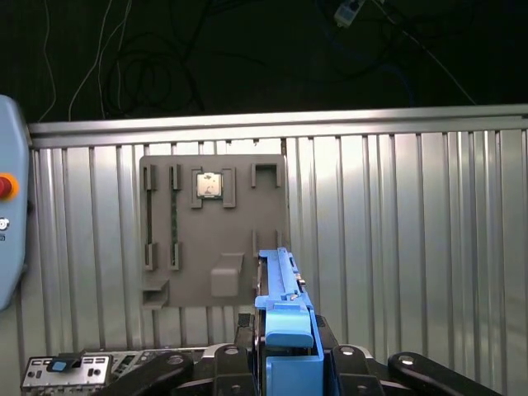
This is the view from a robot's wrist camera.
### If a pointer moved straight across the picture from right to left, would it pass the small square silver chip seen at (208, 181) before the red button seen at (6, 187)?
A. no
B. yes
B

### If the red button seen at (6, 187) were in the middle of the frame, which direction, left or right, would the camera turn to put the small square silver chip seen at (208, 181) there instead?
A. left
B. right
B

